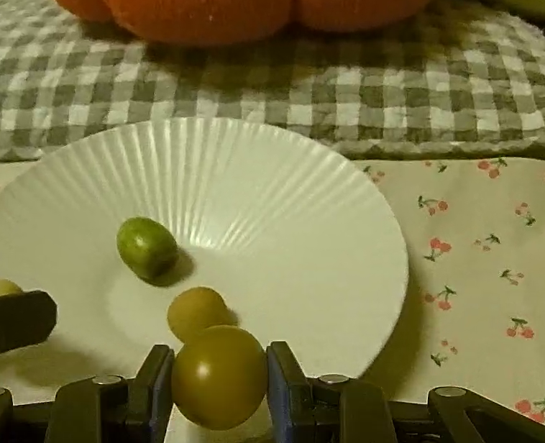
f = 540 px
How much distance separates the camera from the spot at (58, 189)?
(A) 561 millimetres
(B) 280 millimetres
(B) 280 millimetres
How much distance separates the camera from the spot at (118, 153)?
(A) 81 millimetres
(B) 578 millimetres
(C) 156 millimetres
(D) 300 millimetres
(D) 300 millimetres
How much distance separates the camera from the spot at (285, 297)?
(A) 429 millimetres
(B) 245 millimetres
(B) 245 millimetres
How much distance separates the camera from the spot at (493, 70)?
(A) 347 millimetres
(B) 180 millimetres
(A) 347 millimetres
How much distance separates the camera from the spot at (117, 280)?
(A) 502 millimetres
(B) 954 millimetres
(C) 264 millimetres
(C) 264 millimetres
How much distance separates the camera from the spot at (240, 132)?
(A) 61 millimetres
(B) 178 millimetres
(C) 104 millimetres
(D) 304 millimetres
(D) 304 millimetres
